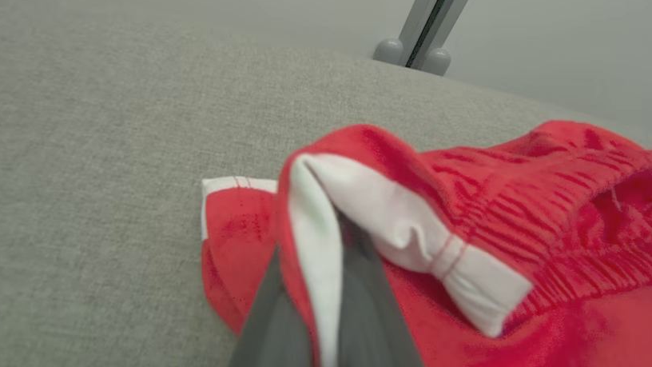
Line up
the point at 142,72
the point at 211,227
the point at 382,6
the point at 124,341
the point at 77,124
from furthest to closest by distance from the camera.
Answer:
the point at 382,6 > the point at 142,72 > the point at 77,124 > the point at 211,227 > the point at 124,341

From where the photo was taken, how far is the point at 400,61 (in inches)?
22.34

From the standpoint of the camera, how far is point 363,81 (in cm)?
25.1

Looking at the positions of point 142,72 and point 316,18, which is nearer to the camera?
point 142,72

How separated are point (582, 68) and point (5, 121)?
0.680 m

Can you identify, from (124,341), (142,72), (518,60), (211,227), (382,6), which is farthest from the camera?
(518,60)

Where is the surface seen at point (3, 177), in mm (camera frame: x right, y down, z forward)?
(-120, -2, 143)

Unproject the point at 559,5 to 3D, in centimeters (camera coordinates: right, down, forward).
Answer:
(31.4, -23.8, 50.2)

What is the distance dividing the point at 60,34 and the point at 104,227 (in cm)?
13.7

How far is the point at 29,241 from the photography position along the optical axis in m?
0.131

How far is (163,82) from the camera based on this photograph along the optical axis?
0.199 m

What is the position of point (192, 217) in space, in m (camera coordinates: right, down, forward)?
(-0.051, 0.013, 0.151)

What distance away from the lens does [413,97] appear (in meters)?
0.251

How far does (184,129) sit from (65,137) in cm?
4.7

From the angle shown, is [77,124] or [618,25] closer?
[77,124]

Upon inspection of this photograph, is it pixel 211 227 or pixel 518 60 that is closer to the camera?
pixel 211 227

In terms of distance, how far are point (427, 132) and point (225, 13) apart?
408 mm

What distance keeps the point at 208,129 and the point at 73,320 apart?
0.095 m

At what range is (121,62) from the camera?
0.204 metres

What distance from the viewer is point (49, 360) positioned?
111 millimetres

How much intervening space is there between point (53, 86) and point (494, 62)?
566 millimetres

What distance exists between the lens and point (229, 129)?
7.36 inches

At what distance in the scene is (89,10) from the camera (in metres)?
0.232
